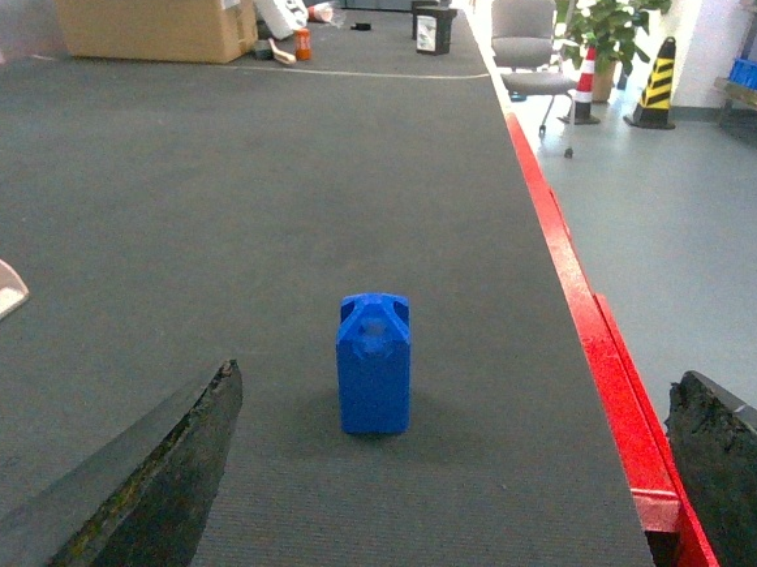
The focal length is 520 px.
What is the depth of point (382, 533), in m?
0.291
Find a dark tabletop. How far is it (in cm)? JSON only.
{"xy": [242, 202], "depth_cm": 67.6}
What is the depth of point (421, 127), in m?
0.977
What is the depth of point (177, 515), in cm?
7.7
